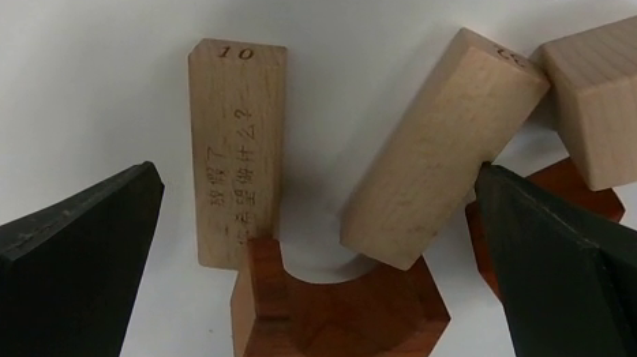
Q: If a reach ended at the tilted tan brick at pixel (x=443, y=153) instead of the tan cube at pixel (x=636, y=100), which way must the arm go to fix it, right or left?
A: right
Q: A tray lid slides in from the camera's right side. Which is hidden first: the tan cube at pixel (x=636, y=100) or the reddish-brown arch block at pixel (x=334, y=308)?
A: the tan cube
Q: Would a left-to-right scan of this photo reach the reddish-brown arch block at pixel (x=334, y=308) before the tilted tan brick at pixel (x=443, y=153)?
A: yes
